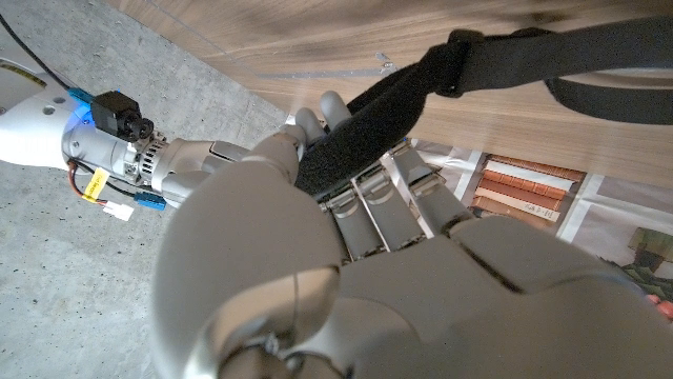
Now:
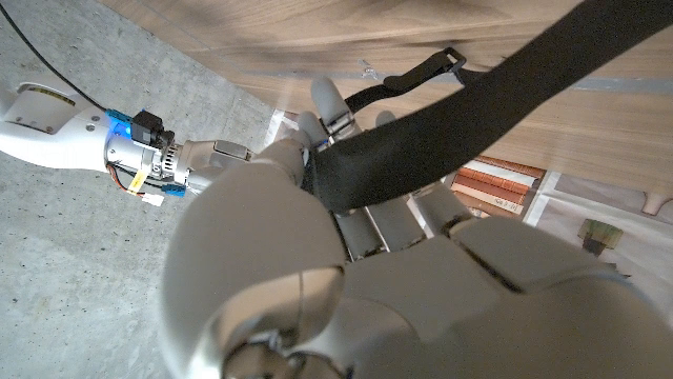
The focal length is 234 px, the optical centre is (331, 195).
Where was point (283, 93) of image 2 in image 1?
[297, 96]
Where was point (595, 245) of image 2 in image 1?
[651, 258]
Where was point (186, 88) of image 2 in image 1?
[202, 94]
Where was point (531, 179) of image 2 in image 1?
[568, 183]
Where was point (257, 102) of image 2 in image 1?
[271, 107]
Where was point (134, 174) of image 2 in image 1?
moved
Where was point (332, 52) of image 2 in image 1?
[349, 46]
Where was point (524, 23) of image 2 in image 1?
out of view
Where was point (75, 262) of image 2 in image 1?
[92, 265]
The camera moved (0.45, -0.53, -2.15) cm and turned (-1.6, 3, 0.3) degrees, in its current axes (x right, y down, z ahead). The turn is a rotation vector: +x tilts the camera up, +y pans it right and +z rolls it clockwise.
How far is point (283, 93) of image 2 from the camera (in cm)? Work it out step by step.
In image 1: (297, 96)
Lens distortion: small, but non-square pixels can throw off triangulation
Depth ≈ 64.6 cm
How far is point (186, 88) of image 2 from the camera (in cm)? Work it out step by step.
In image 1: (202, 94)
Lens distortion: small, but non-square pixels can throw off triangulation
Depth ≈ 71.5 cm
